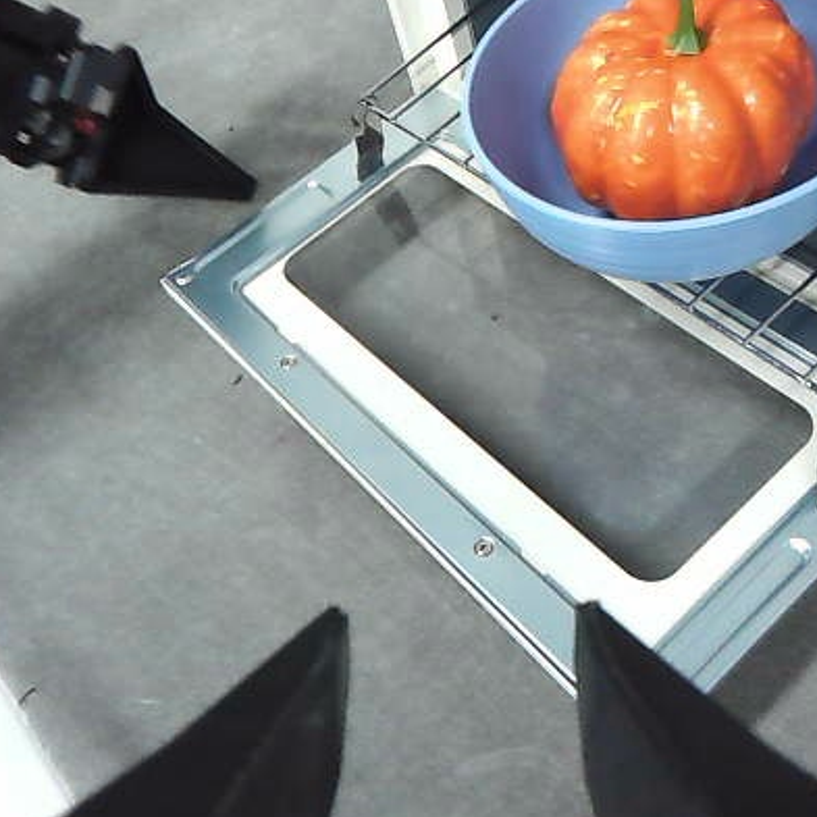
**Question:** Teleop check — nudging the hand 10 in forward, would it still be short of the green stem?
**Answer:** no

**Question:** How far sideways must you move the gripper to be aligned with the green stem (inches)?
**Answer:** right 2.7 in

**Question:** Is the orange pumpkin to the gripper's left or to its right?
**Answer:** right

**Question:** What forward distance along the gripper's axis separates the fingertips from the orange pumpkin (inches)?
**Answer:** about 7.5 in

